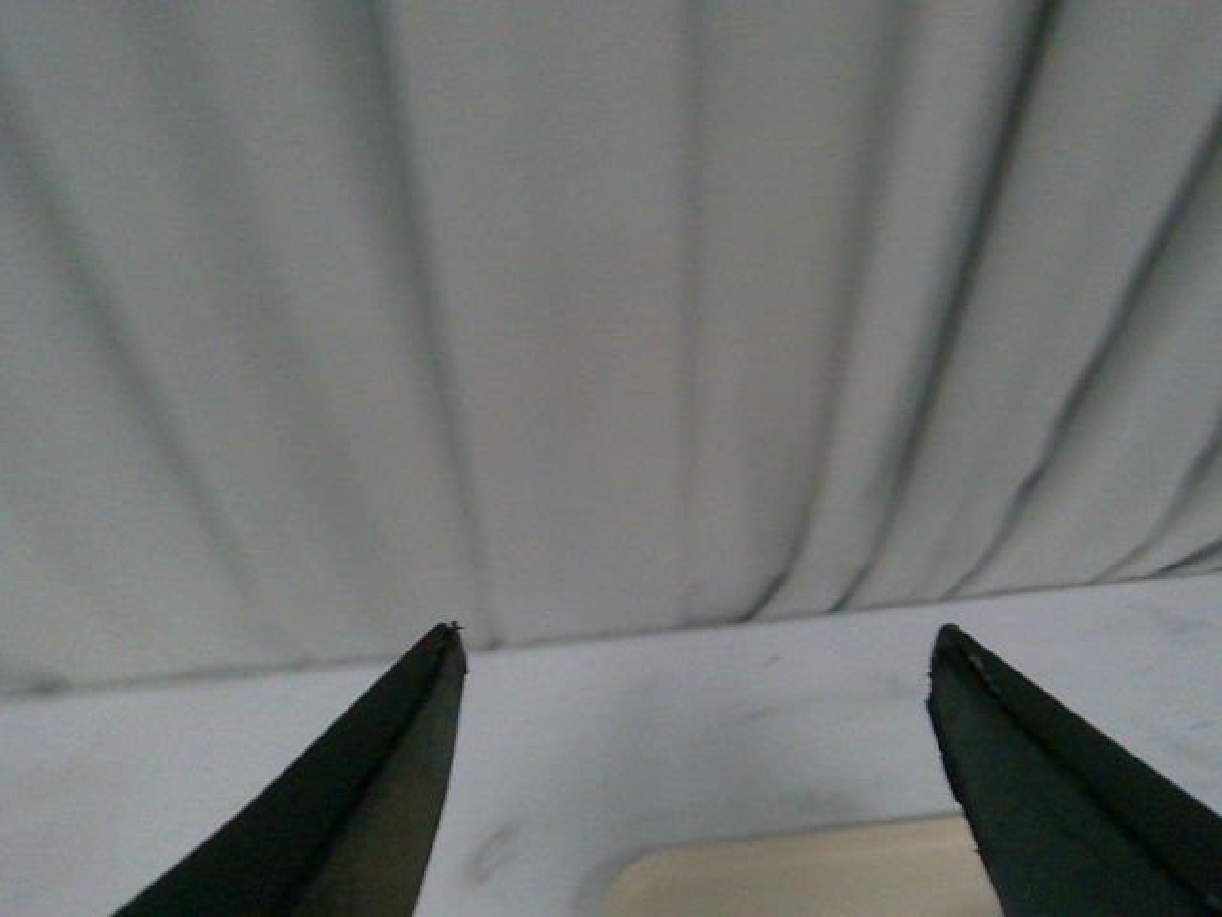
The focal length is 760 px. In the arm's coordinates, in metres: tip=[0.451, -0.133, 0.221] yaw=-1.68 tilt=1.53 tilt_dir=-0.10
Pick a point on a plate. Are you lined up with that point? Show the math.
Plate: pixel (802, 870)
Where the gripper would land if lowered vertically: below the picture
Error right in the picture ≈ 0.084 m
Error up in the picture ≈ 0.132 m
Picture right, in the arm's axes = (cos(yaw), sin(yaw)) = (cos(-1.68), sin(-1.68)) = (-0.109, -0.994)
Picture up, in the arm's axes = (-sin(yaw), cos(yaw)) = (0.994, -0.109)
Move = error right · picture right + error up · picture up = 0.084 · (-0.109, -0.994) + 0.132 · (0.994, -0.109) = (0.122, -0.098) m
New position = tip + move = (0.451, -0.133) + (0.122, -0.098) = (0.573, -0.231) m
Distance to move = √(0.122² + (-0.098)²) = 0.156 m
Lined up (within 0.02 m)? 0.156 ≥ 0.02, so no
